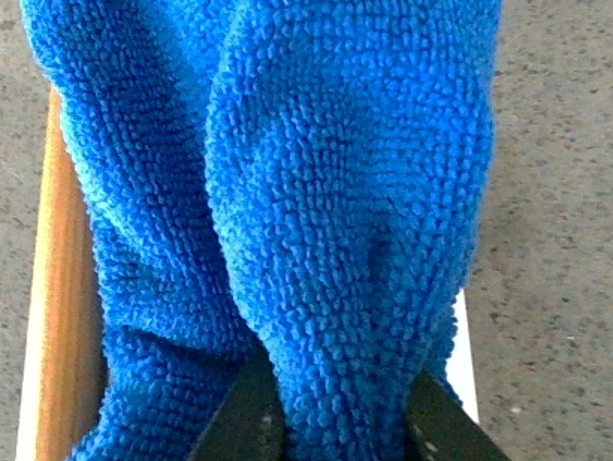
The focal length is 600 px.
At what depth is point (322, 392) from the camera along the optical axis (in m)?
0.073

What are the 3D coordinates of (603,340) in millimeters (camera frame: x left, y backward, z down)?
(-98, -204, 36)

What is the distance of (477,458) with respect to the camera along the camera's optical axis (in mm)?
69

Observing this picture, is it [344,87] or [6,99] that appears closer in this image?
[344,87]

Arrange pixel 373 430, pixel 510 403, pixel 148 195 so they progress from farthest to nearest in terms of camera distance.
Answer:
pixel 510 403 > pixel 148 195 > pixel 373 430

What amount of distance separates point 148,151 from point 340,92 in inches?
1.34

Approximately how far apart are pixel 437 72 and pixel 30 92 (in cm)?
28.1

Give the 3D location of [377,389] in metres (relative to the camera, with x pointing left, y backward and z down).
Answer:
(-0.009, -0.077, 0.020)

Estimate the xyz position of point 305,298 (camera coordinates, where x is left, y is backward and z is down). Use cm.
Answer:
(0.0, -7.6, 0.9)

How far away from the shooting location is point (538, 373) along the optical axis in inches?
8.15

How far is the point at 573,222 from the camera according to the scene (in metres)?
0.218

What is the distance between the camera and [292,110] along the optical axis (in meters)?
0.084

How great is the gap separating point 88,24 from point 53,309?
56mm

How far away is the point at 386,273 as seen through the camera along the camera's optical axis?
3.22 inches

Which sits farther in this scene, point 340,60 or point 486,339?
point 486,339

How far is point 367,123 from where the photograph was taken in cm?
8.7

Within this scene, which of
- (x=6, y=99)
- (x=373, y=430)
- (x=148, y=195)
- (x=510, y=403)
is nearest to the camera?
(x=373, y=430)

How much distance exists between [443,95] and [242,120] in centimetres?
2.9

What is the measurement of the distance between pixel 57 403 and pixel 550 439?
15.9 cm

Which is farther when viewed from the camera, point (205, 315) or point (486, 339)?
point (486, 339)

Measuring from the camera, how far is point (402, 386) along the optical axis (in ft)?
0.254

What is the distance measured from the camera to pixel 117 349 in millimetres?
99
